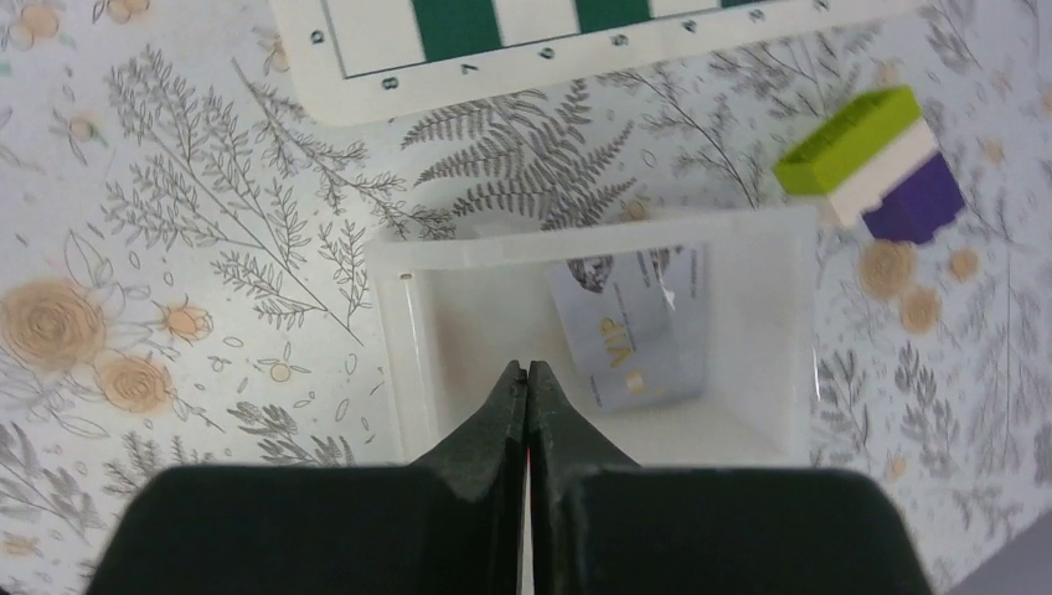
1. Which way across the photo must the purple-and-yellow-green block at (867, 167) be dragged so that it reaches the pale whitish card at (629, 296)? Answer right or left.
left
2. Which direction on screen, down or up, brings the purple-and-yellow-green block at (867, 167) to the pale whitish card at (629, 296)?
down
3. Does the purple-and-yellow-green block at (867, 167) span less than 20 cm in width?
yep
